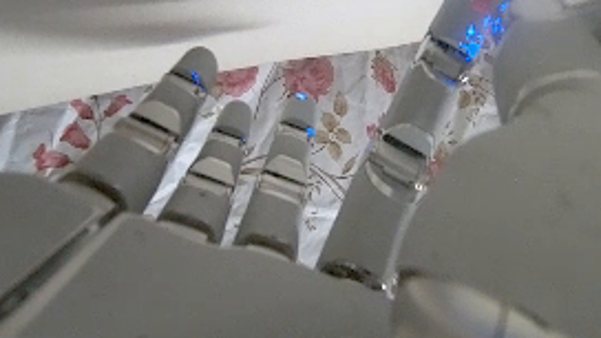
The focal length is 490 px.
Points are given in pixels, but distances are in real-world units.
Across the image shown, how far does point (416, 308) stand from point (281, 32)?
0.231m

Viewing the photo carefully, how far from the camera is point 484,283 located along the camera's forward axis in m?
0.050

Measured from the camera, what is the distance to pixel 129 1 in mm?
155

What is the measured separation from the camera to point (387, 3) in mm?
248

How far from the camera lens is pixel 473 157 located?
59mm

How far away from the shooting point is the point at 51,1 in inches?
5.52

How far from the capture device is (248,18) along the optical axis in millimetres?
215

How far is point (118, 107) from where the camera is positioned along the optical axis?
0.493 m

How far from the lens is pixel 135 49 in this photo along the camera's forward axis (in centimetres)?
22.7

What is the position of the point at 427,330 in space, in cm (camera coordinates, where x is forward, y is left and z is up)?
(5.2, -1.4, -1.6)

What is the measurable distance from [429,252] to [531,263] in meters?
0.010

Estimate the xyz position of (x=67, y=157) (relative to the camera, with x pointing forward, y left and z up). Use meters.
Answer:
(0.480, 0.215, 0.011)

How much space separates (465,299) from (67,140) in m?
0.490

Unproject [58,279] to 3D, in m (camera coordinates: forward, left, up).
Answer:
(0.064, 0.029, -0.012)

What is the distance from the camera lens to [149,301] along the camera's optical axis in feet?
0.207
